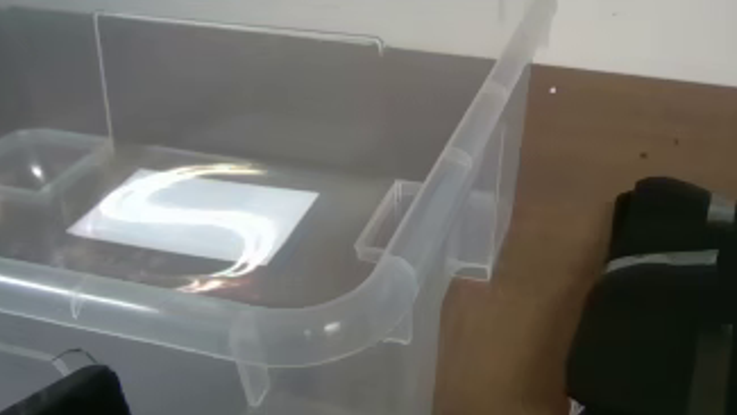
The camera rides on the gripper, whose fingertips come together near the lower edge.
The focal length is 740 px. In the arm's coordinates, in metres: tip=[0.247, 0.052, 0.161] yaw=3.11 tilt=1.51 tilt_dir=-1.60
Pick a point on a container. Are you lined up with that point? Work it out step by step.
Container: pixel (146, 162)
Going straight down, the gripper lands: below the image
Gap right in the image: about -0.217 m
Gap up in the image: about 0.344 m
Image right, in the arm's axes = (cos(yaw), sin(yaw)) = (cos(3.11), sin(3.11)) = (-1.000, 0.032)
Image up, in the arm's axes = (-sin(yaw), cos(yaw)) = (-0.032, -1.000)
Move = gap right * image right + gap up * image up = -0.217 * (-1.000, 0.032) + 0.344 * (-0.032, -1.000) = (0.206, -0.351) m
Target = tip + move = (0.247, 0.052) + (0.206, -0.351) = (0.453, -0.299) m
Length of the move = sqrt(0.206^2 + (-0.351)^2) = 0.407 m
Lined up (within 0.02 m)? 0.407 >= 0.02, so no
